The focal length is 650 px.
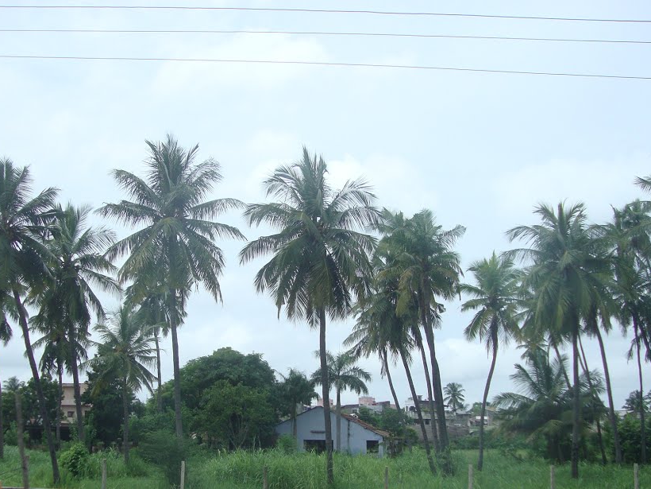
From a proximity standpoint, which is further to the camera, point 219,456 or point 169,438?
point 219,456

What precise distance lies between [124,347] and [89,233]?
426 inches

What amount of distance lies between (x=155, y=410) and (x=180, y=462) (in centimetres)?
3401

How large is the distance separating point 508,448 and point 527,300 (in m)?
20.2

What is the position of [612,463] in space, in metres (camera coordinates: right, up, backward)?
(17.34, -13.20, -39.84)

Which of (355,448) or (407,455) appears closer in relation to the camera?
(407,455)

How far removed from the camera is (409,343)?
107 ft

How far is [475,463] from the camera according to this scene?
33793 millimetres

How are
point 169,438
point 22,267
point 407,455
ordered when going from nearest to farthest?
point 169,438 → point 22,267 → point 407,455

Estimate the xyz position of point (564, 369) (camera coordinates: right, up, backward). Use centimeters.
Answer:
(1457, -762, -4021)

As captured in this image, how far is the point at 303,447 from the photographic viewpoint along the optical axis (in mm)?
51379

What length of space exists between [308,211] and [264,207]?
158 cm

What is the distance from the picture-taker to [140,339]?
38.9m

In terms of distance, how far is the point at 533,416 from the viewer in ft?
137

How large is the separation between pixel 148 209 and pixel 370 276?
30.3ft

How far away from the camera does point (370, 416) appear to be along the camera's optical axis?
66507 mm

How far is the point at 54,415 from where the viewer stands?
64.2 metres

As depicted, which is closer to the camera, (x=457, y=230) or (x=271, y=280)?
(x=271, y=280)

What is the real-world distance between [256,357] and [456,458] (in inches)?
1060

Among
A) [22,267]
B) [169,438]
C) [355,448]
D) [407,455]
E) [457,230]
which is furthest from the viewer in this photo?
[355,448]

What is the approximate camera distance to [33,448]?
180 feet

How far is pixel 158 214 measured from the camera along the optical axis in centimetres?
2572

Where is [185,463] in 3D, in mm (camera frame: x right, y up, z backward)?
(-4431, -6925, -20491)
